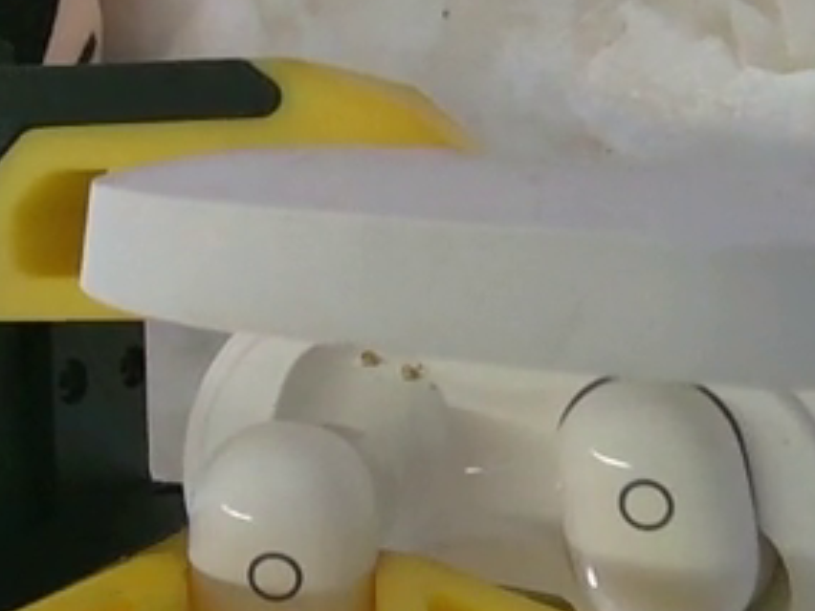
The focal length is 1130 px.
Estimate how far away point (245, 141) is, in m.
0.109
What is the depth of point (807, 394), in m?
0.087
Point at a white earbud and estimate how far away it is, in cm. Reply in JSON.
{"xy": [664, 543], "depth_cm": 8.6}
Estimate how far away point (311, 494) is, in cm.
8.6
